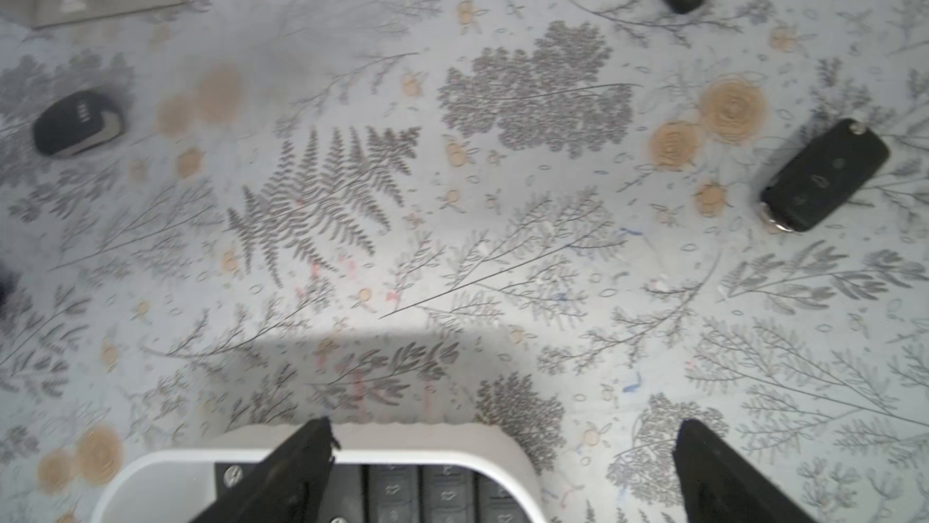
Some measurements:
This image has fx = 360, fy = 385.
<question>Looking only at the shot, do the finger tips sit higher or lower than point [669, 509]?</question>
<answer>higher</answer>
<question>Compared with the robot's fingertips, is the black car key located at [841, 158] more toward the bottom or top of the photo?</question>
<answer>top</answer>
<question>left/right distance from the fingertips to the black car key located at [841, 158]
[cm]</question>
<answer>right by 18.8 cm</answer>
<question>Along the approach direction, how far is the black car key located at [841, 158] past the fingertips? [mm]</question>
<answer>135 mm</answer>
